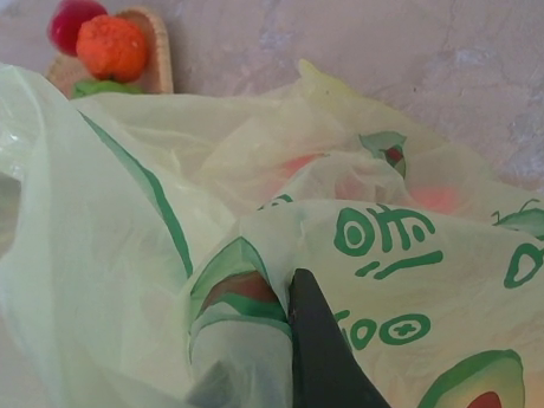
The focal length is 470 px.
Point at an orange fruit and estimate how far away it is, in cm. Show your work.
Pixel: (111, 45)
Opposite edges: (77, 43), (148, 54)
Apparent size = √((148 − 77)² + (54 − 43)²) = 72 px
Actual size ≈ 6.0 cm
Depth = focal length × actual size ÷ apparent size = 470 × 6.0 ÷ 72 = 39.2 cm
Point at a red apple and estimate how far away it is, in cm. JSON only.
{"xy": [75, 10], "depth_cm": 41.9}
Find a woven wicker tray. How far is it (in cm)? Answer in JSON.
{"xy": [66, 69], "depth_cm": 50.8}
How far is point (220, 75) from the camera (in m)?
0.408
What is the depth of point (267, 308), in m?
0.084
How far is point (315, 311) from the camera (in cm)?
8.0
